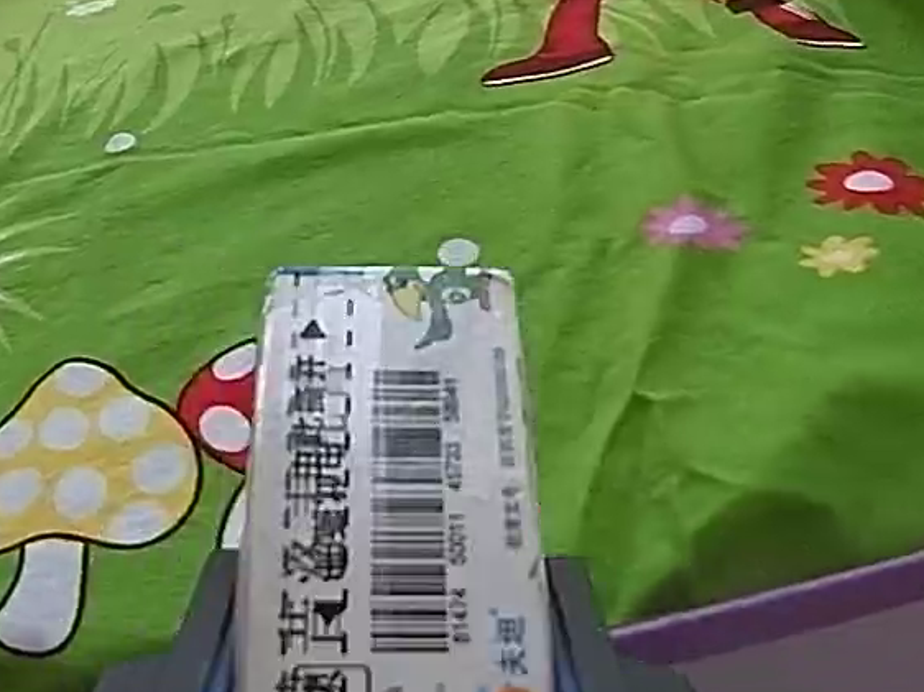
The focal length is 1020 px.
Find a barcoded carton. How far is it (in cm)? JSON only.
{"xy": [397, 559], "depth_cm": 10.6}
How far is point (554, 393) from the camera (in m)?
0.203
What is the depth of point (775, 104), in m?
0.263
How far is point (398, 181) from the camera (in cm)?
26.6
